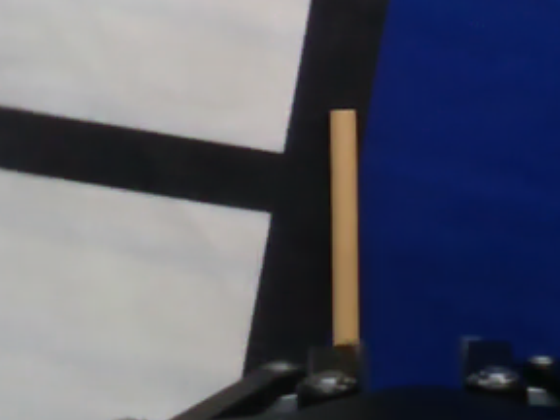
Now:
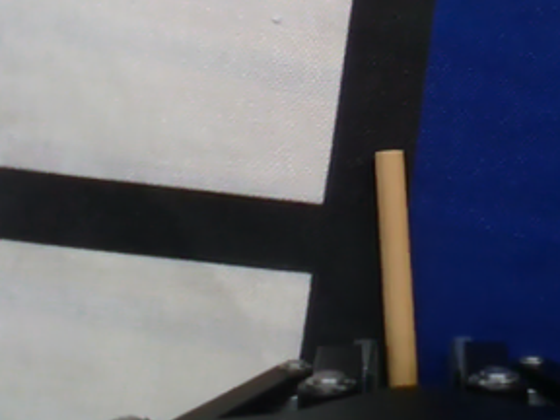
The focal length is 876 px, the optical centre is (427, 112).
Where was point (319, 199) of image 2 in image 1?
[280, 148]
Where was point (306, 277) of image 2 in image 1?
[265, 215]
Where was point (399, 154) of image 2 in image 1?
[352, 113]
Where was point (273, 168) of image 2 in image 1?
[239, 117]
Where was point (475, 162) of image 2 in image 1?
[422, 121]
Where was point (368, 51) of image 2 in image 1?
[330, 13]
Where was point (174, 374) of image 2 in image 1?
[148, 292]
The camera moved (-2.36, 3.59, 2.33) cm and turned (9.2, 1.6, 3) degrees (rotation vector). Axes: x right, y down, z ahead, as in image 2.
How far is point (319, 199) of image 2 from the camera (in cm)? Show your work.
In image 1: (280, 148)
Lens distortion: small
Corrected for the turn = (280, 148) rotated by (-9.2, -1.6, -3) degrees = (257, 300)
Parallax in y = 300 - 199 = 101 px
Pixels from centre = 300 - 112 = 188 px
Depth = (focal length * move down - pixels from centre * move ahead) / parallax = (876 * 3.59 - 188 * 2.33) / 101 = (3144.84 - 438.04) / 101 = 2706.8 / 101 = 26.8 cm
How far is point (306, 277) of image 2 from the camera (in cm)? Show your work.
In image 1: (265, 215)
Lens distortion: small
Corrected for the turn = (265, 215) rotated by (-9.2, -1.6, -3) degrees = (243, 372)
Parallax in y = 372 - 277 = 95 px
Pixels from centre = 372 - 112 = 260 px
Depth = (focal length * move down - pixels from centre * move ahead) / parallax = (876 * 3.59 - 260 * 2.33) / 95 = (3144.84 - 605.8) / 95 = 2539.04 / 95 = 26.7 cm
